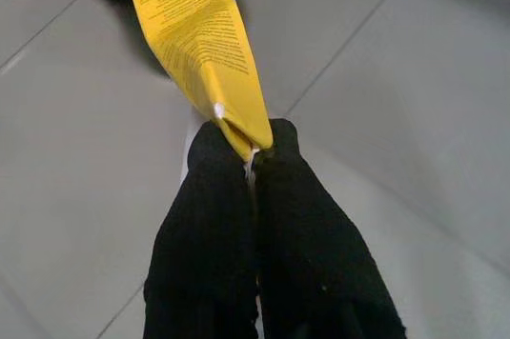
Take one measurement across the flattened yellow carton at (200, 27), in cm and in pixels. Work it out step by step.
Real size ≈ 3.2 cm
Endpoints: (150, 48), (239, 12)
Size in the image = √((239 - 150)² + (48 - 12)²) = 96 px
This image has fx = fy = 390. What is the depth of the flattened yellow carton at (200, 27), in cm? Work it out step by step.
Distance = focal length · real size / size in the image = 390 · 3.2 / 96 = 13.0 cm
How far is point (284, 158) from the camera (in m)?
0.075
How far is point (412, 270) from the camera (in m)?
0.578
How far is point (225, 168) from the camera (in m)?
0.073
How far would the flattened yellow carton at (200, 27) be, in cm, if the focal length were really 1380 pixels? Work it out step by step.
Distance = focal length · real size / size in the image = 1380 · 3.2 / 96 = 46.0 cm
